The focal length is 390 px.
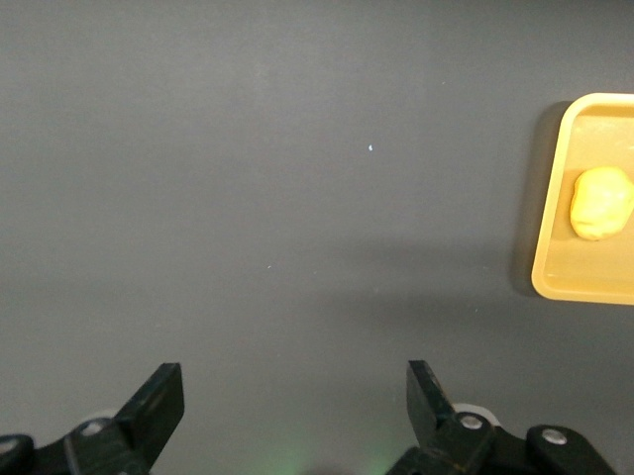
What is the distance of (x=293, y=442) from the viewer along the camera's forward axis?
2.078 ft

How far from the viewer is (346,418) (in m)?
0.61

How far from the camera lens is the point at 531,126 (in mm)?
490

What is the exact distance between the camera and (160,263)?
1.877ft

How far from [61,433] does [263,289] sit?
1.510 feet

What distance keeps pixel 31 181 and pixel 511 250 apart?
695 millimetres

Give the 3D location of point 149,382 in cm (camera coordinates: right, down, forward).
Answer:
(-5.9, 4.9, 13.2)

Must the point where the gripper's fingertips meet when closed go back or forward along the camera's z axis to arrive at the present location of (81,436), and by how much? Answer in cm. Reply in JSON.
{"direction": "back", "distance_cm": 6.3}

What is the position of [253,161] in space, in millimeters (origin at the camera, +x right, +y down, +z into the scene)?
(-92, -110, 526)

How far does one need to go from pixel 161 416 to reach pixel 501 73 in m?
0.52

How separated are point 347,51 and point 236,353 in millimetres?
463

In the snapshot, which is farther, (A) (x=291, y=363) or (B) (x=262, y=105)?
(A) (x=291, y=363)

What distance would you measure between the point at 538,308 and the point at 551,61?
329mm

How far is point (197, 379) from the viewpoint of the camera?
0.62 m

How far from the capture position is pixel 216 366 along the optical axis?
1.996 feet

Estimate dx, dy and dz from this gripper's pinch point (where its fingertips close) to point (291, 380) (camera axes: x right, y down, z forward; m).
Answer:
(-0.034, 0.157, 0.441)

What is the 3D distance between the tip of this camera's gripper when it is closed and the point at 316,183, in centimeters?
39.0

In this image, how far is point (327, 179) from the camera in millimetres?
525

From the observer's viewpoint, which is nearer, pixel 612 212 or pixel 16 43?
pixel 612 212

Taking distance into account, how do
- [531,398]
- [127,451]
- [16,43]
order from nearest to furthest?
[127,451] → [16,43] → [531,398]

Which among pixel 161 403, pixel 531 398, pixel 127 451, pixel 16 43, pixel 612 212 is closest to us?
pixel 127 451

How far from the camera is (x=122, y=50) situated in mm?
501

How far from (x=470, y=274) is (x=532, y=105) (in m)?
0.23

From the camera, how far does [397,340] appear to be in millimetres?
576

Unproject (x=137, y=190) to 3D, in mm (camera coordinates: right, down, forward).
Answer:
(-262, -73, 547)

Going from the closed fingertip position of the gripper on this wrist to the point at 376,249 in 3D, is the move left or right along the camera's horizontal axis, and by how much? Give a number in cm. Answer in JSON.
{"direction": "right", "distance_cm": 9.1}

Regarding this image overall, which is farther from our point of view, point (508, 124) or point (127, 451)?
point (508, 124)
